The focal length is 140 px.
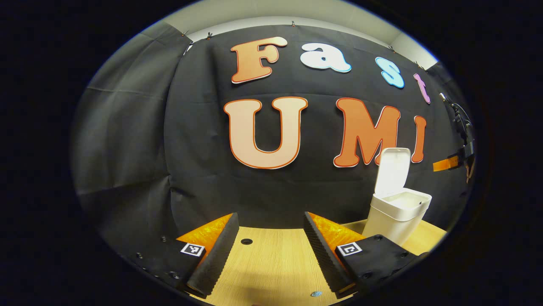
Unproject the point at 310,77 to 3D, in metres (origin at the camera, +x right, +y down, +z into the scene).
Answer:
(0.164, -0.372, 0.462)

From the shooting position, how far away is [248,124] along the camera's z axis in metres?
0.518

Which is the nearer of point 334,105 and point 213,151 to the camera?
point 334,105

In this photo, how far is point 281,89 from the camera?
0.486 meters

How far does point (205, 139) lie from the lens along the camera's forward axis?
21.23 inches

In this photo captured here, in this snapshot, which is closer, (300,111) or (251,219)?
(300,111)

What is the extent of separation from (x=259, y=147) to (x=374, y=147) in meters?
0.490

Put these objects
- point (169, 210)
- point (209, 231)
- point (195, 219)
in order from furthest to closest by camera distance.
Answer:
point (195, 219), point (169, 210), point (209, 231)

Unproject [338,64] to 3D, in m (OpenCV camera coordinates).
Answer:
(0.311, -0.474, 0.431)

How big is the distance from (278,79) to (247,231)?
0.821 m

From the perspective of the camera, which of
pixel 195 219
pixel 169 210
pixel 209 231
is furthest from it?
pixel 195 219

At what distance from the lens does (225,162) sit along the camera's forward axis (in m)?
0.564

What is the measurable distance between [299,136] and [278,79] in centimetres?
28.9

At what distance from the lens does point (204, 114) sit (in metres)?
0.531

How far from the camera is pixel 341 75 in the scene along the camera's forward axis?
1.434 feet

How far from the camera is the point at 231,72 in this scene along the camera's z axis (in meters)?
0.507

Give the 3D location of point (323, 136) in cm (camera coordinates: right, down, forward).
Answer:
(20.4, -8.5, 49.2)

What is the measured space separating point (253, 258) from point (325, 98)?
782 mm

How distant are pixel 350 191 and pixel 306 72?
620mm

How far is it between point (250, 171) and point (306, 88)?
447mm

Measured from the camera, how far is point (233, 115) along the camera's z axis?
0.520 meters

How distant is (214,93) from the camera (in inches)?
21.28
